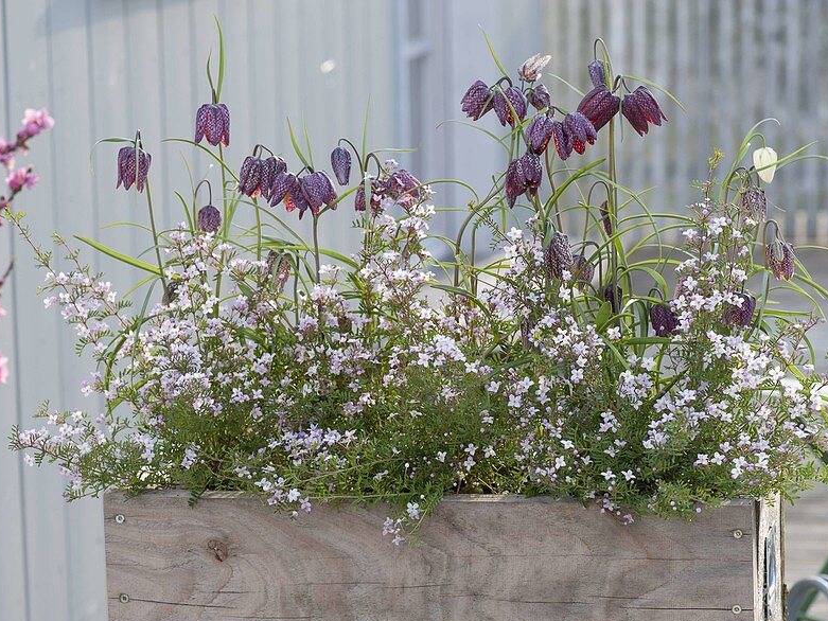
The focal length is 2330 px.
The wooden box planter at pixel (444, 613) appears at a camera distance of 1.75m.
